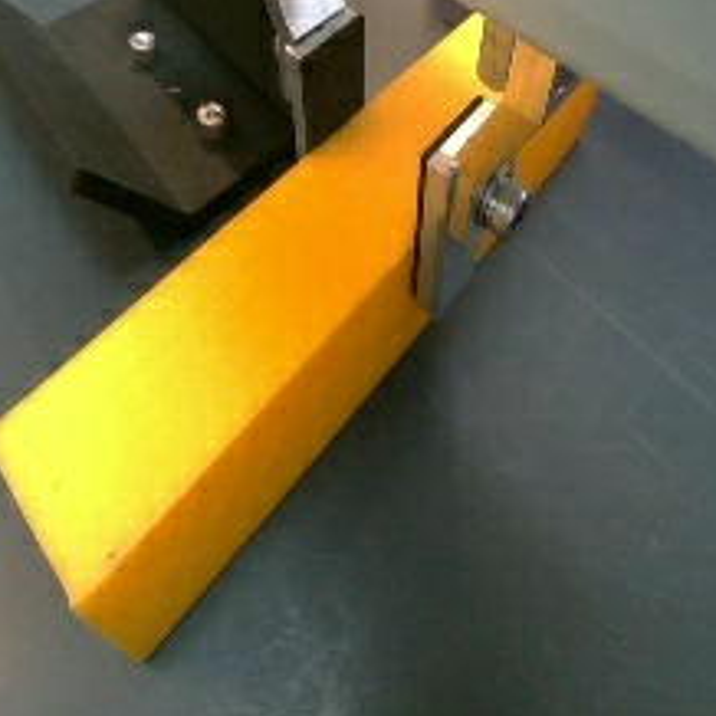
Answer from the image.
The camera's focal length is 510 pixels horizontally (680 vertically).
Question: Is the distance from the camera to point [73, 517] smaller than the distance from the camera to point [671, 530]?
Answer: Yes.

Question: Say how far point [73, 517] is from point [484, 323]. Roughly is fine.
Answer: 5 inches.

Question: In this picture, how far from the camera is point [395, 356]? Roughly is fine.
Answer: 6 inches.

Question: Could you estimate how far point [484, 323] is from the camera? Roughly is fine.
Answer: 6 inches.

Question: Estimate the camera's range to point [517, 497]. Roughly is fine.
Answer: 5 inches.

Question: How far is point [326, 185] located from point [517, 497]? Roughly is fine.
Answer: 3 inches.

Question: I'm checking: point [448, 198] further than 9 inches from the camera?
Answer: No.

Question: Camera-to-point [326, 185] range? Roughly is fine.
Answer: 5 inches.

